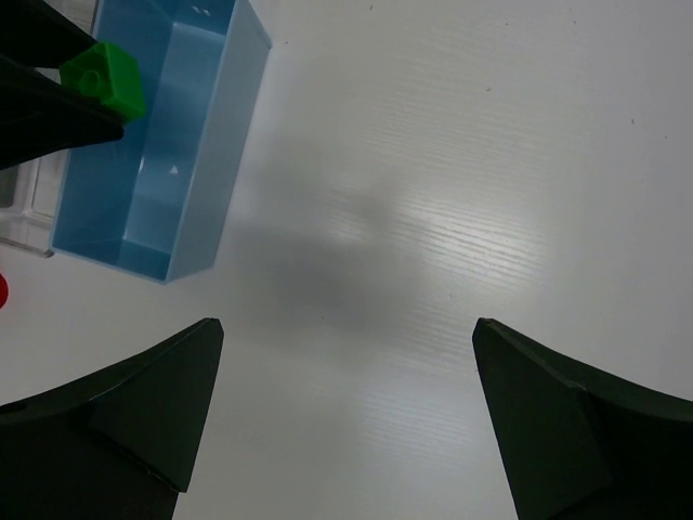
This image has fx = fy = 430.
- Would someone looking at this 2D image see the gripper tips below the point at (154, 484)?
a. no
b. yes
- a.
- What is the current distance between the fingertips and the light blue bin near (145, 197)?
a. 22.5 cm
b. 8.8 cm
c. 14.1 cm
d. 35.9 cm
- a.
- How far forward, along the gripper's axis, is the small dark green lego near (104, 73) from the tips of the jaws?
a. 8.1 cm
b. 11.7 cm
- b.
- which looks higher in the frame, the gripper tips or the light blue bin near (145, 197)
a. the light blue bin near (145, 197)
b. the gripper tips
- a.
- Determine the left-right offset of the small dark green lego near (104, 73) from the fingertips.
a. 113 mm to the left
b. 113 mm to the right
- a.
